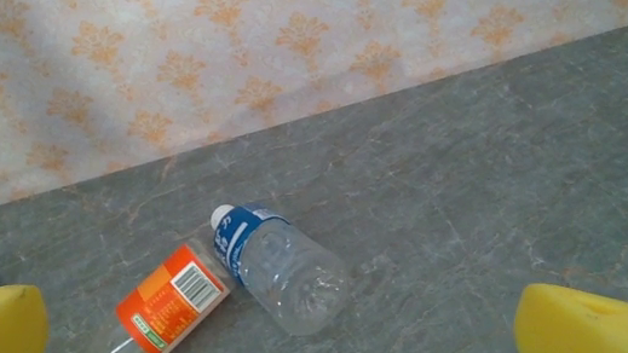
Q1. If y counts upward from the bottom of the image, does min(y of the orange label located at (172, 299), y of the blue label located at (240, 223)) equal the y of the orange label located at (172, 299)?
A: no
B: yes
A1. B

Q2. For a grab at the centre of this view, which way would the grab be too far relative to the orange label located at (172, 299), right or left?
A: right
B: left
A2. A

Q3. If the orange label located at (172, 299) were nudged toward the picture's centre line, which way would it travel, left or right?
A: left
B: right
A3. B

